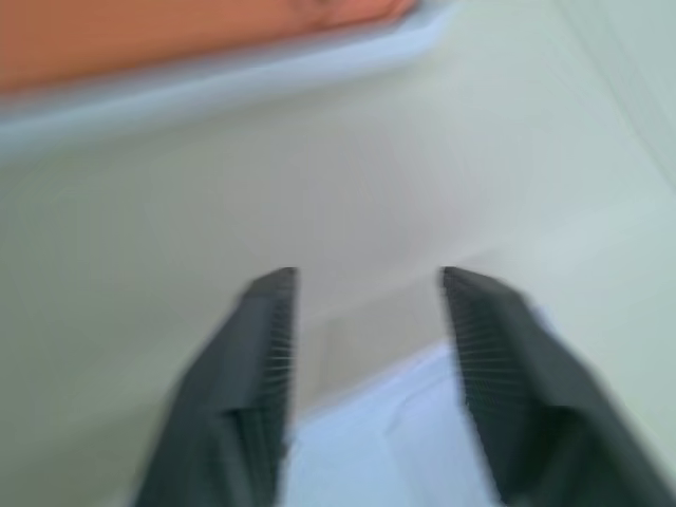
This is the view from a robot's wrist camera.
- What depth would a depth sensor at the camera report for the surface at column 539, row 351?
- From the viewpoint of this photo, the surface at column 539, row 351 is 6.5 centimeters away.
- Give the depth of the surface at column 587, row 397 relative to the camera.
- From where the picture was taken, the surface at column 587, row 397 is about 6.0 centimeters away.
- How far is the surface at column 536, row 354 away from the surface at column 266, row 455?
- Measured in 3D, the distance from the surface at column 536, row 354 to the surface at column 266, row 455 is 4.5 centimeters.
